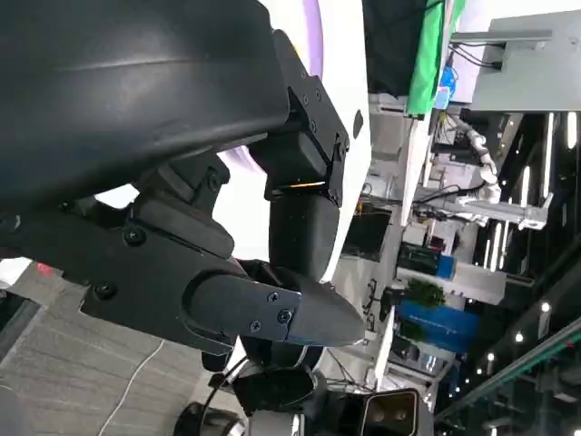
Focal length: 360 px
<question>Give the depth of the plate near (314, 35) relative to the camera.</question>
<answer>approximately 37.3 cm</answer>
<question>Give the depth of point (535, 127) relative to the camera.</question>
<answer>approximately 456.3 cm</answer>
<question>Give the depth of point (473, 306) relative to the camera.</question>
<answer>approximately 461.5 cm</answer>
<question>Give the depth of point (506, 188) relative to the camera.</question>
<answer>approximately 486.7 cm</answer>
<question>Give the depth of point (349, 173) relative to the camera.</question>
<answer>approximately 72.3 cm</answer>
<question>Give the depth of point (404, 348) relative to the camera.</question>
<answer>approximately 481.9 cm</answer>
